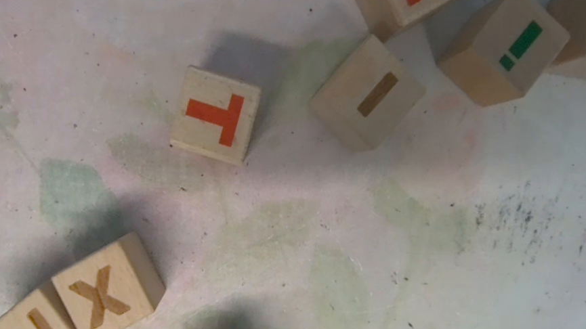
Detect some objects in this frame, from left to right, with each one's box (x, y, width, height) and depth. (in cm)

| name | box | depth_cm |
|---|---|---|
| wooden letter block | [170, 66, 91, 98] | 17.4 |
| wooden letter block | [310, 35, 115, 116] | 17.5 |

